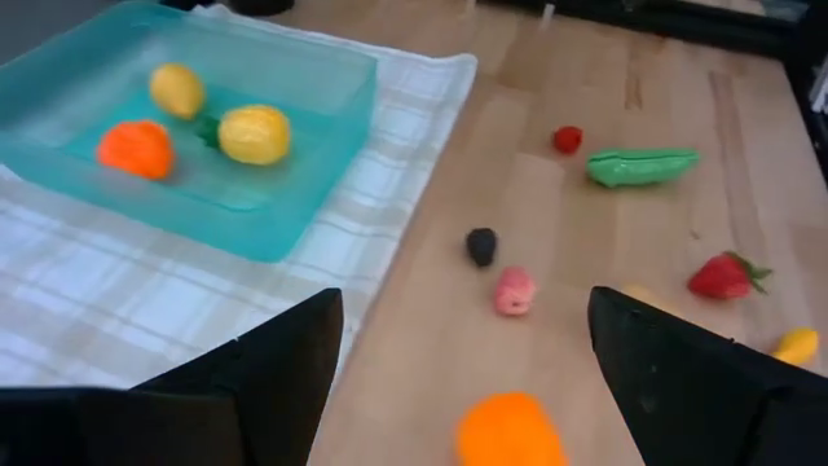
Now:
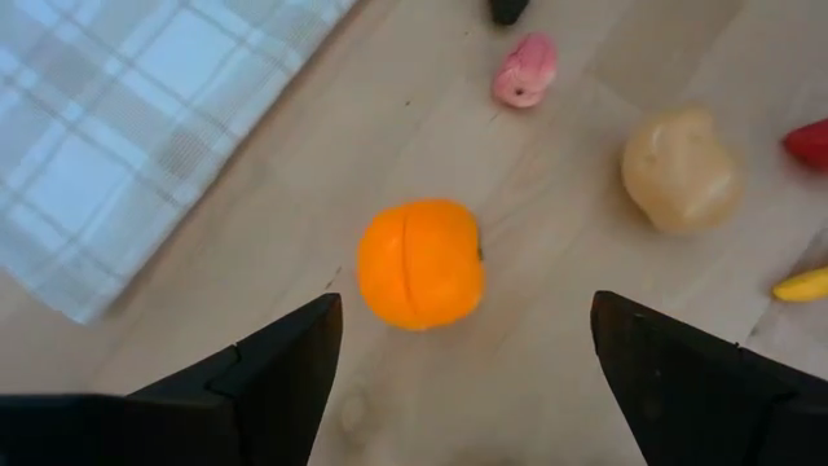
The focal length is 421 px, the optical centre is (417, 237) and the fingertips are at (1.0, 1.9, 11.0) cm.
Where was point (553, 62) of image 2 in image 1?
[530, 280]
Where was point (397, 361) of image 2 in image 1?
out of view
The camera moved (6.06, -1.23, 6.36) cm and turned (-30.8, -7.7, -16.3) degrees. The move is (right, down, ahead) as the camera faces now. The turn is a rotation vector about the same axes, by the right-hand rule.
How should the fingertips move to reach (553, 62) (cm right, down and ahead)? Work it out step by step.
In image 1: (530, 280)
Lens distortion: small
Without the rotation = (530, 280) rotated by (30.8, 7.7, 16.3) degrees = (621, 86)
Parallax in x = 621 − 553 = 68 px
Pixels from centre = 621 − 417 = 204 px
Depth = (focal length × move right − pixels from centre × move ahead) ÷ parallax = (421 × 6.06 − 204 × 6.36) ÷ 68 = (2551.26 − 1297.44) ÷ 68 = 1253.82 ÷ 68 = 18.4 cm
Right of the camera = (x − centre x) × depth ÷ focal length = (553 − 417) × 18.4 ÷ 421 = 5.9 cm
Down from the camera = (y − centre y) × depth ÷ focal length = (62 − 237) × 18.4 ÷ 421 = -7.6 cm
Offset = (right, down, depth) − fingertips = (5.9, -7.6, 18.4) − (1.0, 1.9, 11.0) = (4.9, -9.5, 7.4) cm
Between the fingers? no
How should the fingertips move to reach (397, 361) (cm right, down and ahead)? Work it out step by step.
In image 1: out of view, so can't triangulate
Estimated depth ≈ 19.3 cm
Right of the camera = (x − centre x) × depth ÷ focal length = (397 − 417) × 19.3 ÷ 421 = -0.9 cm
Down from the camera = (y − centre y) × depth ÷ focal length = (361 − 237) × 19.3 ÷ 421 = 5.7 cm
Offset = (right, down, depth) − fingertips = (-0.9, 5.7, 19.3) − (1.0, 1.9, 11.0) = (-1.9, 3.8, 8.3) cm
Between the fingers? no
